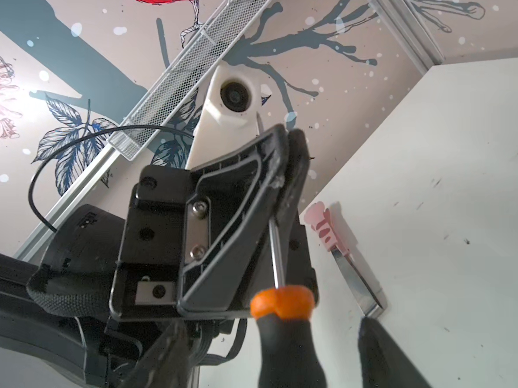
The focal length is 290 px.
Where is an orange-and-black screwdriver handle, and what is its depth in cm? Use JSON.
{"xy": [292, 379], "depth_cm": 7.5}
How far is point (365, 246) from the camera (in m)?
0.41
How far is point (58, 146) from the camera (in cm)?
58.8
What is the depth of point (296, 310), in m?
0.09
